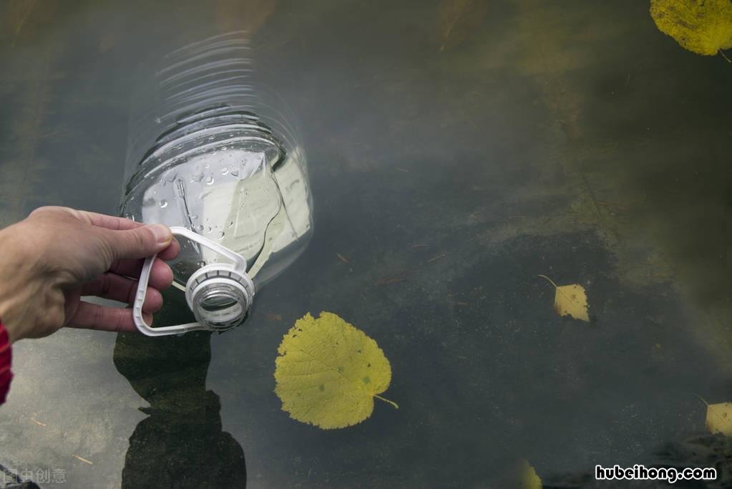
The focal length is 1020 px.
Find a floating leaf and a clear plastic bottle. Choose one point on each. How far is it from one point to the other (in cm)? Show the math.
Floating leaf: pixel (330, 371), depth ≈ 84.4 cm
Clear plastic bottle: pixel (219, 173), depth ≈ 93.9 cm
Gap in the image plane ≈ 20.1 cm
Depth gap = 93.9 - 84.4 = 9.5 cm
Total distance = sqrt(gap in the image plane^2 + depth gap^2) = sqrt(20.1^2 + 9.5^2) = 22.2 cm
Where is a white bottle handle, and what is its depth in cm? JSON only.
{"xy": [146, 278], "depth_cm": 79.9}
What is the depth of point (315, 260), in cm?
88.1
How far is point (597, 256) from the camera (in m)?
0.89
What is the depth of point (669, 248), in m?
0.90
